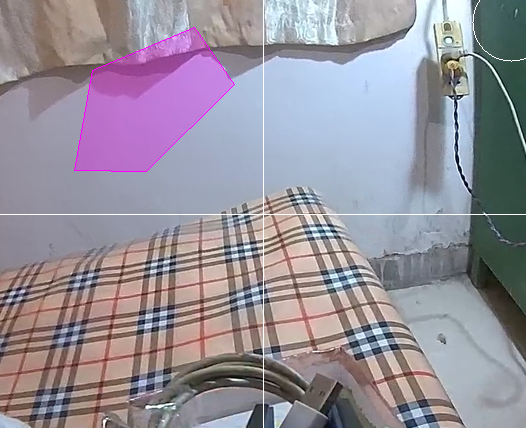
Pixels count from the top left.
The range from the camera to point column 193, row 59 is 973 mm.
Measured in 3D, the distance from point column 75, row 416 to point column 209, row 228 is 327 mm.
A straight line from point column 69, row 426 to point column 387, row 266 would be 962 mm long.
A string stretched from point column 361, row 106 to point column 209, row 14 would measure 384 mm.
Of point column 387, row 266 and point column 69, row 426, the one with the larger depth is point column 387, row 266.
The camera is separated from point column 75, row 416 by 363 mm.
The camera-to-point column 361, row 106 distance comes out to 1040 mm.
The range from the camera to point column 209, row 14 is 931 mm.
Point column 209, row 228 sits 641 mm from the camera.
